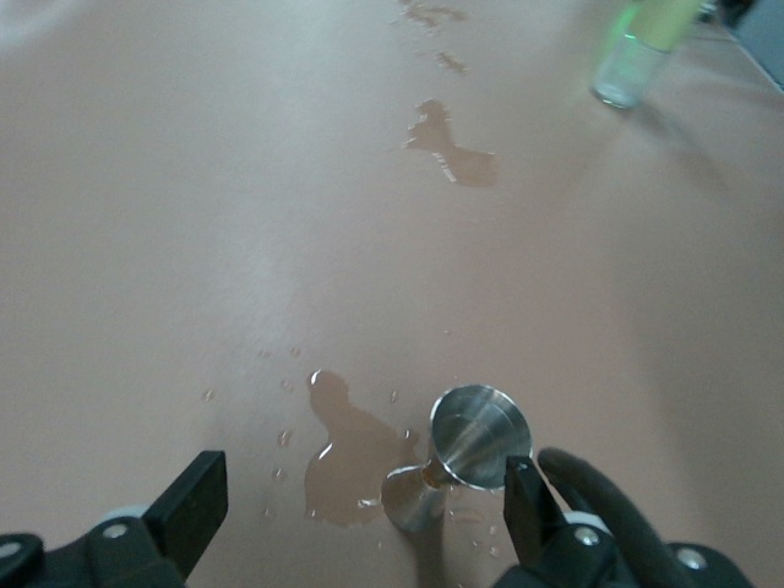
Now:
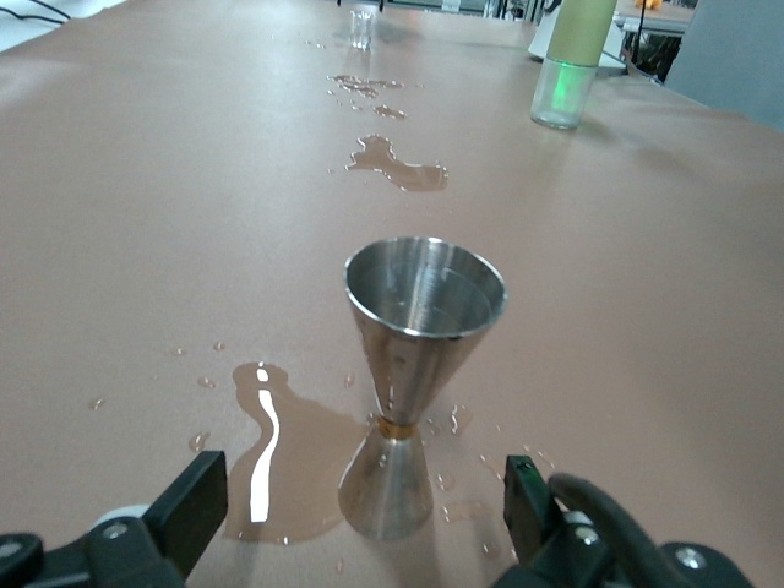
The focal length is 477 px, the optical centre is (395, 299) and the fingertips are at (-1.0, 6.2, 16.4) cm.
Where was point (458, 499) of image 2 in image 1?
[463, 505]
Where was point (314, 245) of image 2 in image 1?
[373, 248]
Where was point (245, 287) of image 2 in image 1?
[317, 291]
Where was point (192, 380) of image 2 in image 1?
[277, 382]
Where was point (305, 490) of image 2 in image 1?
[357, 486]
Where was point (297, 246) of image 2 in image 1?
[356, 247]
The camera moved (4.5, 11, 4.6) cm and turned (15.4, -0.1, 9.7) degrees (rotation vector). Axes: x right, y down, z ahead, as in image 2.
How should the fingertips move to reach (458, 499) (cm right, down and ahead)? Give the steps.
Match in image 1: (463, 505)
Lens distortion: small
Corrected for the turn = (463, 505) rotated by (-15.4, 0.1, -9.7) degrees = (527, 663)
Shift in y = 663 − 499 = 164 px
Pixels from centre = 663 − 299 = 364 px
Depth = (focal length × move down − pixels from centre × move ahead) ÷ shift = (477 × 11 − 364 × 4.6) ÷ 164 = (5247 − 1674.4) ÷ 164 = 3572.6 ÷ 164 = 21.8 cm
Right of the camera = (x − centre x) × depth ÷ focal length = (458 − 395) × 21.8 ÷ 477 = 2.9 cm
Down from the camera = (y − centre y) × depth ÷ focal length = (499 − 299) × 21.8 ÷ 477 = 9.1 cm
From the fingertips = (right, down, depth) − fingertips = (2.9, 9.1, 21.8) − (-1.0, 6.2, 16.4) = (3.9, 2.9, 5.4) cm
Would the fingertips close on that exact spot? no
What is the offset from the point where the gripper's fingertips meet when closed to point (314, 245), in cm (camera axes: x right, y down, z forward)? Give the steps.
Match in image 1: (373, 248)
Lens distortion: small
Corrected for the turn = (373, 248) rotated by (-15.4, 0.1, -9.7) degrees = (376, 381)
Shift in y = 381 − 245 = 136 px
Pixels from centre = 381 − 299 = 82 px
Depth = (focal length × move down − pixels from centre × move ahead) ÷ shift = (477 × 11 − 82 × 4.6) ÷ 136 = (5247 − 377.2) ÷ 136 = 4869.8 ÷ 136 = 35.8 cm
Right of the camera = (x − centre x) × depth ÷ focal length = (314 − 395) × 35.8 ÷ 477 = -6.1 cm
Down from the camera = (y − centre y) × depth ÷ focal length = (245 − 299) × 35.8 ÷ 477 = -4.1 cm
From the fingertips = (right, down, depth) − fingertips = (-6.1, -4.1, 35.8) − (-1.0, 6.2, 16.4) = (-5.1, -10.3, 19.4) cm
Would the fingertips close on that exact spot? no
